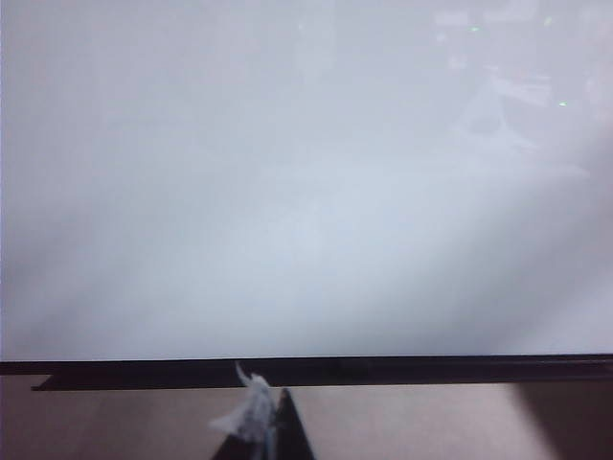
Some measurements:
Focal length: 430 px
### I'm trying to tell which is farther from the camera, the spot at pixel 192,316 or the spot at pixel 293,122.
The spot at pixel 192,316

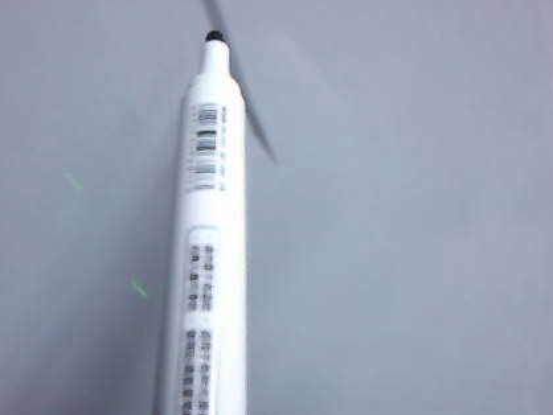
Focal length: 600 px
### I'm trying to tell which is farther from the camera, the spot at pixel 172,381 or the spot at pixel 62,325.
The spot at pixel 62,325

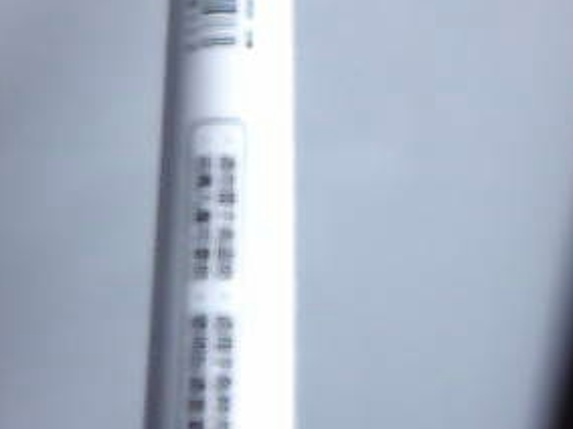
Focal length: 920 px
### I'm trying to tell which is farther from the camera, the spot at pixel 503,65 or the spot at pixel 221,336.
The spot at pixel 503,65

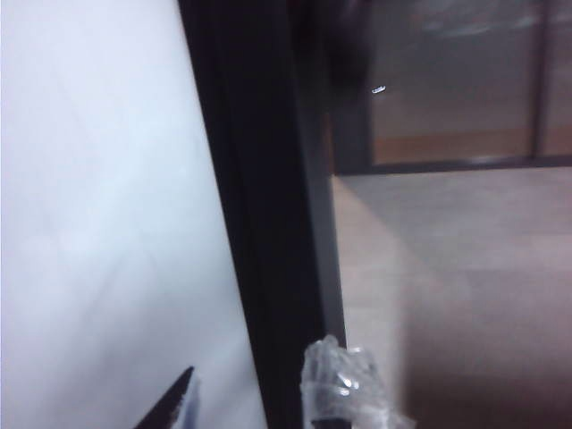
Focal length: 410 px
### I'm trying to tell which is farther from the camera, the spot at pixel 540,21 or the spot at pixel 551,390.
The spot at pixel 540,21

